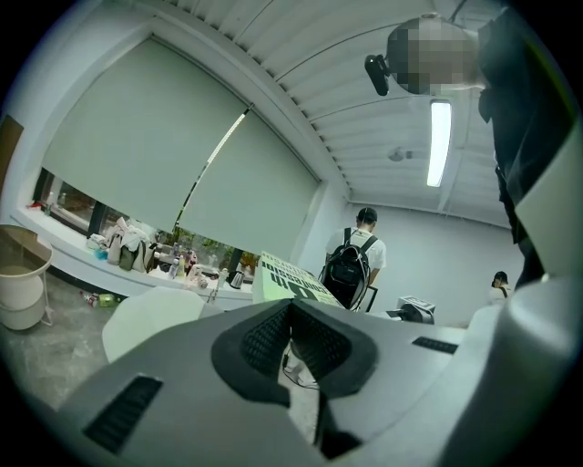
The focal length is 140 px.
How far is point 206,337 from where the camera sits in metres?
0.052

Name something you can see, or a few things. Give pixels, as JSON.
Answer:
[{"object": "seat", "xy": [149, 314]}, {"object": "book", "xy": [289, 282]}, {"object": "backpack", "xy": [355, 265]}]
